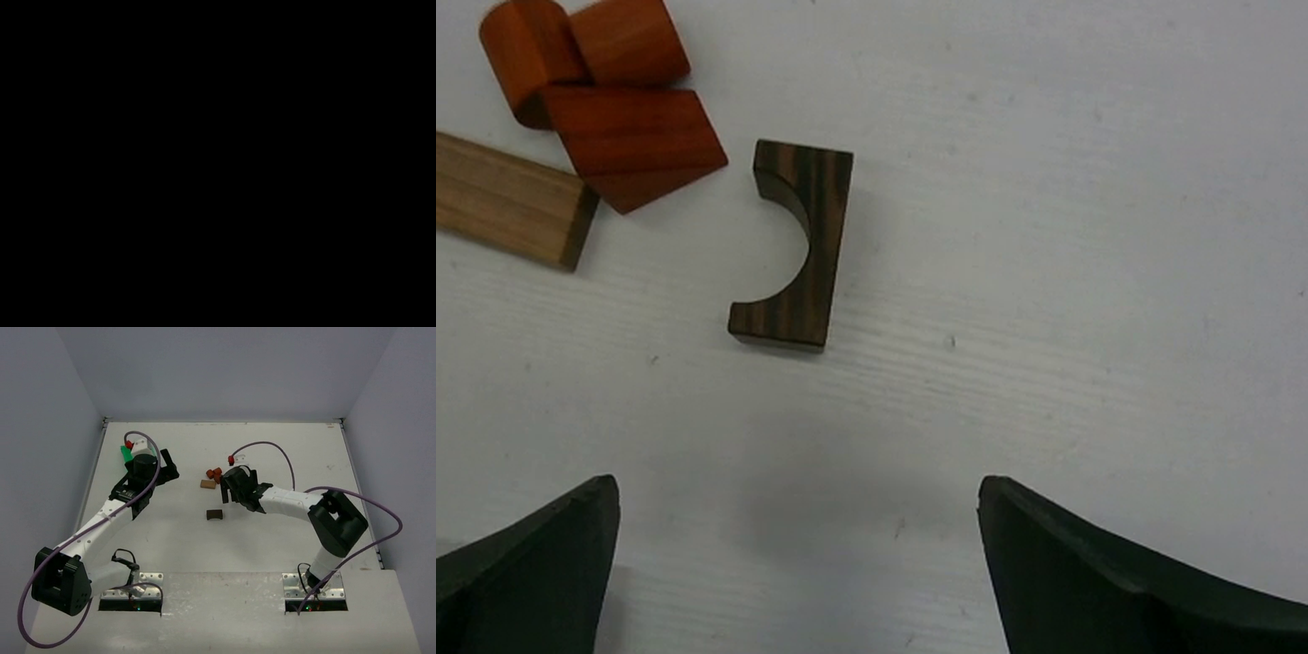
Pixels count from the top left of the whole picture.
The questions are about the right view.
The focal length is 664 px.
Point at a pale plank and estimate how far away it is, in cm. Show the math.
Position in the image: (497, 195)
Edge pixels: (481, 242), (510, 155)
Size in pixels = sqrt((510 - 481)**2 + (242 - 155)**2) = 92 px
Real size ~ 3.0 cm
Depth = focal length * real size / size in pixels = 664 * 3.0 / 92 = 21.7 cm
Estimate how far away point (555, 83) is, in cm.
19.9
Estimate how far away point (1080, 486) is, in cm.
22.4
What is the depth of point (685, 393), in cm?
22.4
